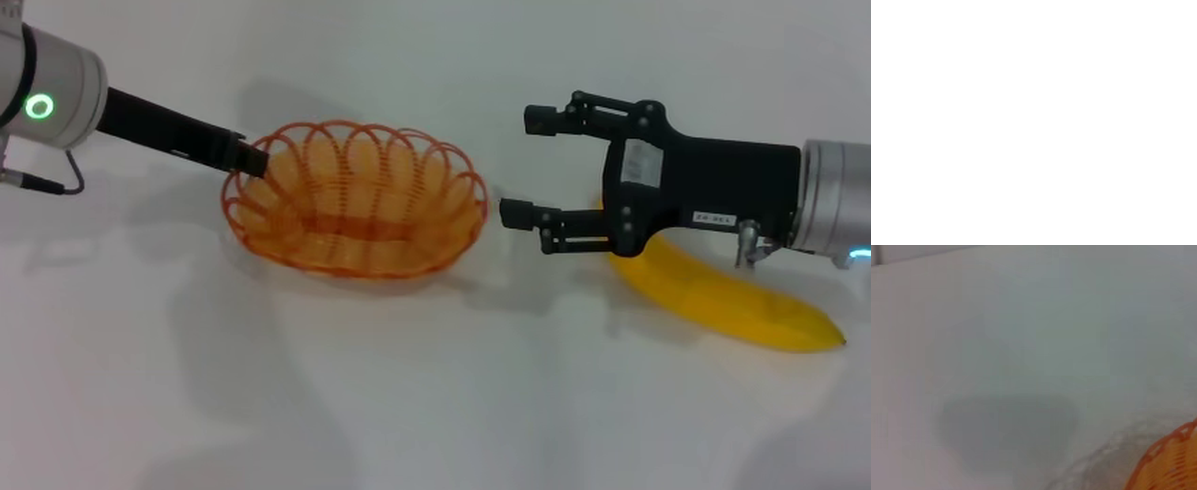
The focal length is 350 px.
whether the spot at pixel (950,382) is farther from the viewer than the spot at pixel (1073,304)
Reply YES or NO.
NO
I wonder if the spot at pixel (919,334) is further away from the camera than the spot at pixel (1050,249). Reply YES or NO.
NO
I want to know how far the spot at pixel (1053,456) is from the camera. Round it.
Looks like 28 centimeters.
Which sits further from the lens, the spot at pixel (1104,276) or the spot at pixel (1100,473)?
My answer is the spot at pixel (1104,276).
